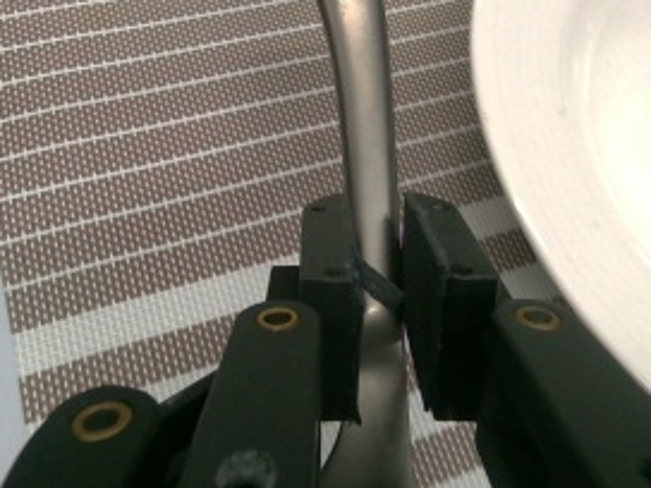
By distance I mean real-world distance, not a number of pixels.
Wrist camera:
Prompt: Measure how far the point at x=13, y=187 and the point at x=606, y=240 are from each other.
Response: 0.159 meters

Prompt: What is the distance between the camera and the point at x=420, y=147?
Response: 0.163 meters

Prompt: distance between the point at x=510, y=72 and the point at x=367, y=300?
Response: 0.076 meters

